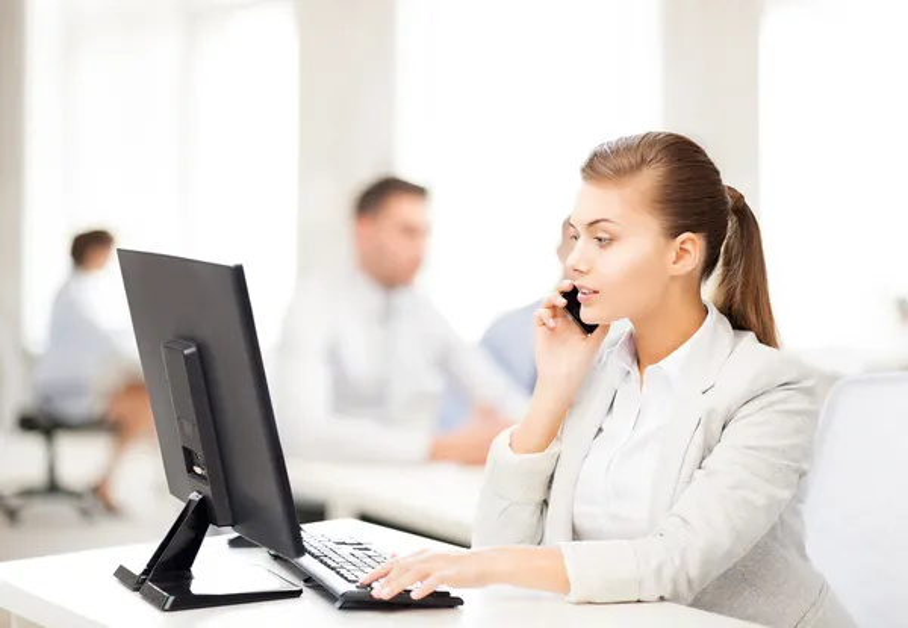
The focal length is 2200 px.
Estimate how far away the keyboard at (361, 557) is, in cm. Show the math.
Opposite edges: (271, 551), (463, 603)
Actual size ≈ 21.8 cm
Size in pixels = √((463 - 271)² + (603 - 551)²) = 199 px
Distance = focal length × actual size / size in pixels = 2200 × 21.8 / 199 = 241.0 cm
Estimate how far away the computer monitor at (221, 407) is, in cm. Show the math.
Opposite edges: (212, 262), (207, 607)
Actual size ≈ 36.8 cm
Size in pixels = √((212 - 207)² + (607 - 262)²) = 345 px
Distance = focal length × actual size / size in pixels = 2200 × 36.8 / 345 = 234.7 cm
